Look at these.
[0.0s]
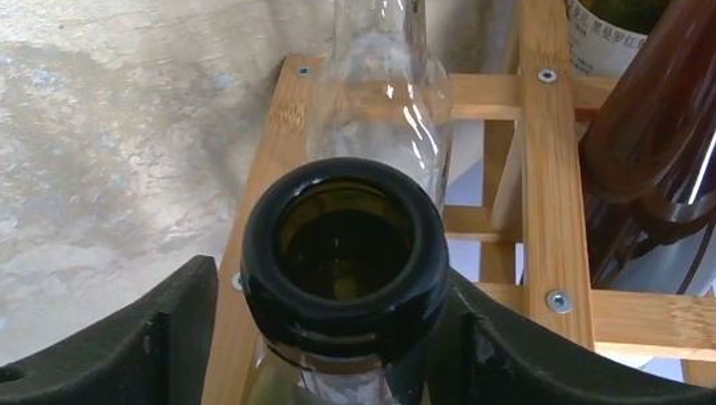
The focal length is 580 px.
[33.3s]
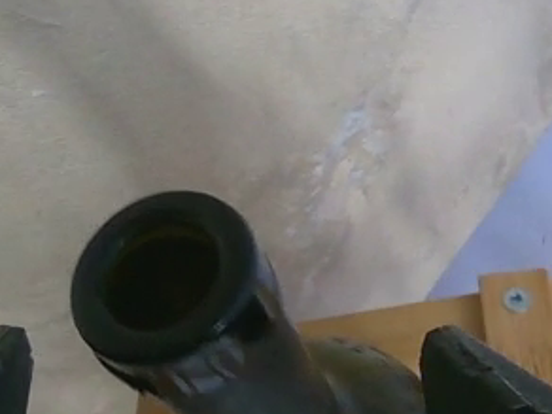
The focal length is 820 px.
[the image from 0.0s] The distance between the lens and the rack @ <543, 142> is 23cm.
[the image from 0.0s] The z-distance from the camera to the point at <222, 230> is 32cm.
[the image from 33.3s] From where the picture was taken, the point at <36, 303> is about 22cm away.
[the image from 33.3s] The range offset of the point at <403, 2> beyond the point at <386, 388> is 9cm.
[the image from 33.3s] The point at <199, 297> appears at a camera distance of 13cm.
